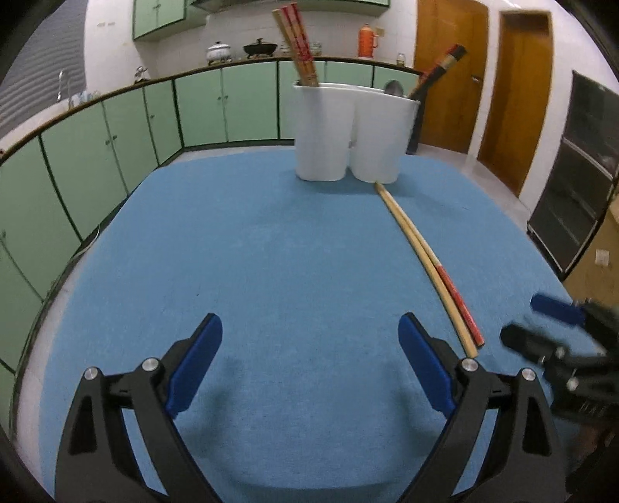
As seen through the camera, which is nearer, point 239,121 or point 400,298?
point 400,298

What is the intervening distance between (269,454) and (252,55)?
239.5cm

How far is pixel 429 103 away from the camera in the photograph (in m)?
1.919

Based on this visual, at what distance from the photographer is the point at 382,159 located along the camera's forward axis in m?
0.281

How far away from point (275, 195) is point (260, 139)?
1.880 metres

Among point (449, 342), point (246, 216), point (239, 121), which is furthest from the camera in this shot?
point (239, 121)

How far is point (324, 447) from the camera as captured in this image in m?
0.097

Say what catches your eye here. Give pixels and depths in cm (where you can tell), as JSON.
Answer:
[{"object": "dark glass cabinet", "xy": [573, 194]}, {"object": "spoon", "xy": [394, 87], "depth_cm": 25.6}, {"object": "blue mat", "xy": [252, 252], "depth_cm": 20.5}, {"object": "white two-compartment holder", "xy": [348, 132], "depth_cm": 25.2}]

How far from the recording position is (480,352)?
13.3 centimetres

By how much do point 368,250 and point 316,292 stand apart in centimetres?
6.8

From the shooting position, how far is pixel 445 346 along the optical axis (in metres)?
0.081

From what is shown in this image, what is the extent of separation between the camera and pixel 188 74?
4.538 ft

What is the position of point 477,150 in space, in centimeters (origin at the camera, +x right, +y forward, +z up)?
(196.5, 209.6, 122.3)

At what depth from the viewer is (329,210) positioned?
0.254 meters

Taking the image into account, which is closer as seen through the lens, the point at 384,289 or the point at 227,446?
the point at 227,446

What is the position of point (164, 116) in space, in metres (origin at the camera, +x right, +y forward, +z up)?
(-1.213, 1.453, 1.145)

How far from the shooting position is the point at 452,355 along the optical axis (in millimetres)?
76

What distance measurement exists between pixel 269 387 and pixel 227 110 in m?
2.124
